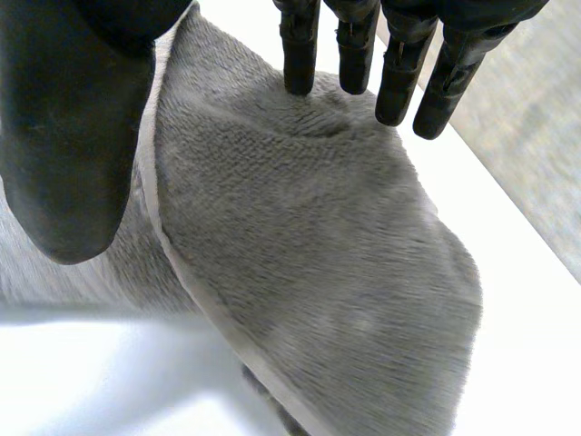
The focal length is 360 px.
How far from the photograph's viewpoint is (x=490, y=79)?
0.636m

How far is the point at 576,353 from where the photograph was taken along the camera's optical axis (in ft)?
1.381

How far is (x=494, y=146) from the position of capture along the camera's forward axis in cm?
64.1

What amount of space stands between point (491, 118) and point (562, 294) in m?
0.320

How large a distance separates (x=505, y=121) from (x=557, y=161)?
10.8 cm

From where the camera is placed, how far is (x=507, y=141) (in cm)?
62.5

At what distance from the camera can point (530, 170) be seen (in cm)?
60.1

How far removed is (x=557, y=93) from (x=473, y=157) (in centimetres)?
15.3

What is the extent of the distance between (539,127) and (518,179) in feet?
0.294

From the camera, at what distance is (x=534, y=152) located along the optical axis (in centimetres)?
59.6

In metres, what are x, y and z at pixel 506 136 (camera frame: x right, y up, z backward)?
(0.386, 0.138, -0.626)

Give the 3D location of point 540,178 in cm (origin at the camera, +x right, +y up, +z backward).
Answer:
(42.4, 6.1, -59.2)

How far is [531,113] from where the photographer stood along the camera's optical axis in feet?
1.949

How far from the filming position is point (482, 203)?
0.541 m

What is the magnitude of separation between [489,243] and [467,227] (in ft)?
0.127

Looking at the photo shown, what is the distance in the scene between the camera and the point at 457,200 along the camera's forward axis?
49.5 cm

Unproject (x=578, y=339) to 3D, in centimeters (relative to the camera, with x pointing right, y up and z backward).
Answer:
(36.6, -15.6, -44.6)

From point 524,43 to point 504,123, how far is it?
0.132 m
